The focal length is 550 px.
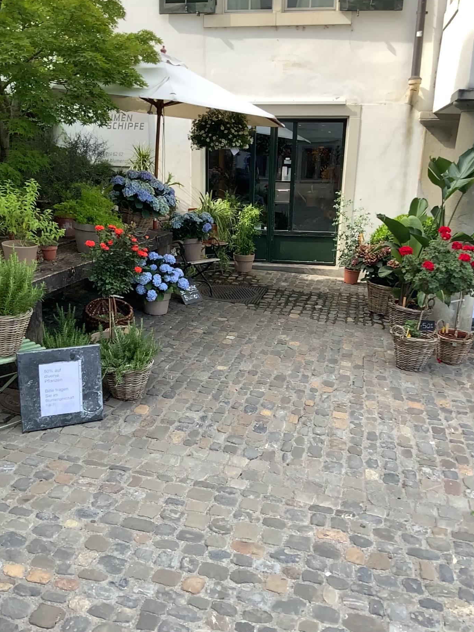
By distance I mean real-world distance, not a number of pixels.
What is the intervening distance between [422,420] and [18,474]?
2422mm

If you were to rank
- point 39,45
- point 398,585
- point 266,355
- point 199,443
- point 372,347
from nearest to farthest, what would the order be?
1. point 398,585
2. point 199,443
3. point 39,45
4. point 266,355
5. point 372,347

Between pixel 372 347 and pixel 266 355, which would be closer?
pixel 266 355

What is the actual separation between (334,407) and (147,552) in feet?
5.96

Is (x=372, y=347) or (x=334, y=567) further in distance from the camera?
(x=372, y=347)

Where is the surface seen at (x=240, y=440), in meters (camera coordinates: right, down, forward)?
(0.02, 0.72, 3.17)

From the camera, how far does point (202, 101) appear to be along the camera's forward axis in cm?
490

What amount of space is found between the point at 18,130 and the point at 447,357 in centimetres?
371

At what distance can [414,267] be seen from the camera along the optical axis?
173 inches

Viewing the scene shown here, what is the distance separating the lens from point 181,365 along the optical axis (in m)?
4.16

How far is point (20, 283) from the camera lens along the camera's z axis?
9.95ft

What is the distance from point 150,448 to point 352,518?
1132 mm

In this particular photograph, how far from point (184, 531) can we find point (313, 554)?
546mm

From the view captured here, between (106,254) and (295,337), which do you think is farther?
(295,337)

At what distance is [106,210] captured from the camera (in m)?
4.30

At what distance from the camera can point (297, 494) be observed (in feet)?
8.77

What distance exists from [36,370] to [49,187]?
1.93 meters

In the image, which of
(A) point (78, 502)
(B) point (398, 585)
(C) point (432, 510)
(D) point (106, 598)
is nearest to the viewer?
(D) point (106, 598)

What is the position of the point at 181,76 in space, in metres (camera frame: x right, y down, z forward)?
(-0.50, -2.17, 4.97)

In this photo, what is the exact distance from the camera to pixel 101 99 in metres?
3.88

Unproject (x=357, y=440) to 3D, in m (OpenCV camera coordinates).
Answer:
(0.71, 0.74, 3.25)

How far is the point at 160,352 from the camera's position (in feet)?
14.4

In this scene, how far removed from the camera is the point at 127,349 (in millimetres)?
3566
